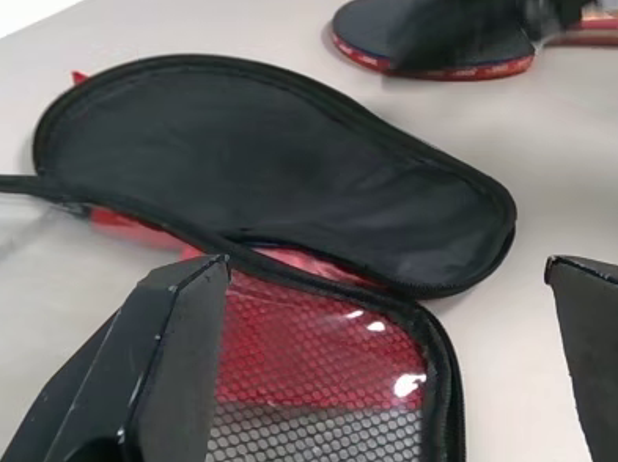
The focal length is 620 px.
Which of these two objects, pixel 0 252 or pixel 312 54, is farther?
pixel 312 54

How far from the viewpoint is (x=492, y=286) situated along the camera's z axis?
29.5 centimetres

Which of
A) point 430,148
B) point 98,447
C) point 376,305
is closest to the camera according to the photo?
point 98,447

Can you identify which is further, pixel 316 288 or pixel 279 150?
pixel 279 150

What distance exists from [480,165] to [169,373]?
0.34 m

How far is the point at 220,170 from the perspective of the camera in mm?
353

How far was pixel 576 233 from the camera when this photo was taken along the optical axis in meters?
0.33

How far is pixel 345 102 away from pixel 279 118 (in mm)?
44

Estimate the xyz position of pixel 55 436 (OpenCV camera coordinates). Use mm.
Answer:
(-25, 20, 62)

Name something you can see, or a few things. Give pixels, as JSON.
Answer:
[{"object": "black mesh pocket", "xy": [310, 432]}, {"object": "table tennis paddle", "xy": [375, 19]}]

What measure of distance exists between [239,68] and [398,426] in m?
0.28

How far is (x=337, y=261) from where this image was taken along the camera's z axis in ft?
0.92

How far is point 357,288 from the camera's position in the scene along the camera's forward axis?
26.8 centimetres

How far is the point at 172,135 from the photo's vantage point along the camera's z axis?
37.5cm

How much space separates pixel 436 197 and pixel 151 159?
6.32 inches

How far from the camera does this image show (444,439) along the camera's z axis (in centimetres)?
21.8

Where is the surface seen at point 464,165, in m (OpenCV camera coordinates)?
(0.090, -0.038, 0.354)

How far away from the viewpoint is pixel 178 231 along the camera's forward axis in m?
0.29
